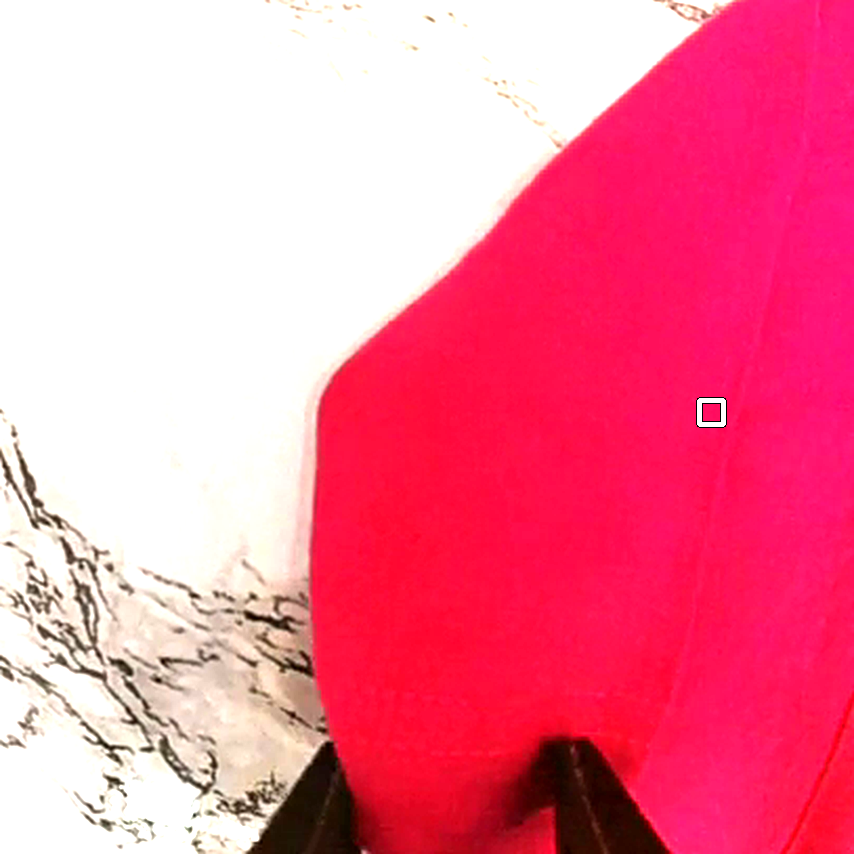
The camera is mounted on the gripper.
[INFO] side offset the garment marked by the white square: right by 0.039 m
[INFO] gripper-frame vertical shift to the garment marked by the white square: up by 0.042 m
